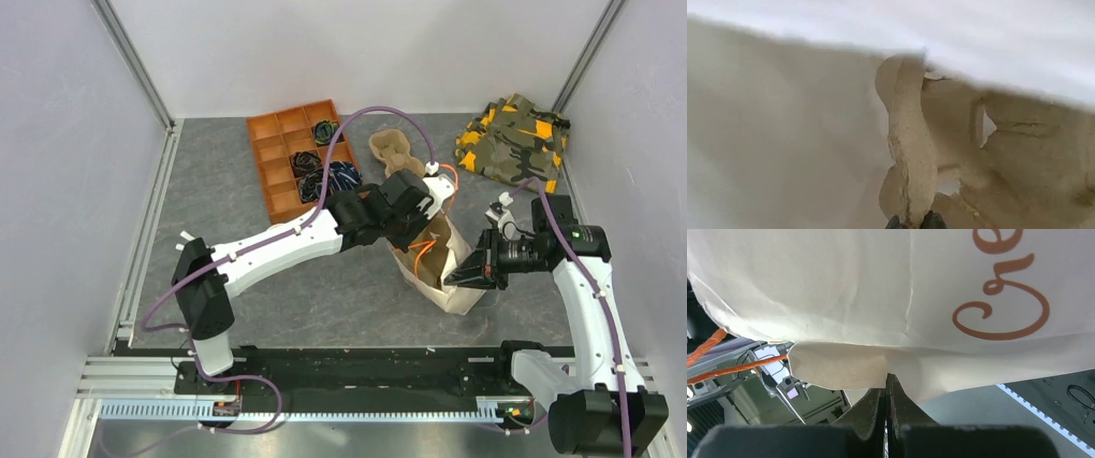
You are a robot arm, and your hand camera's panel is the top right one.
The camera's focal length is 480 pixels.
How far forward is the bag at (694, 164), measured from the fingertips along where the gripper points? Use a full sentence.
In the pointing direction, the distance still to close between the jaws and the bag at (694, 164) is 0.116 metres.
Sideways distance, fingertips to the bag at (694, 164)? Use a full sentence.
The TCP must translate sideways to align with the bag at (694, 164), by 0.144 metres left.
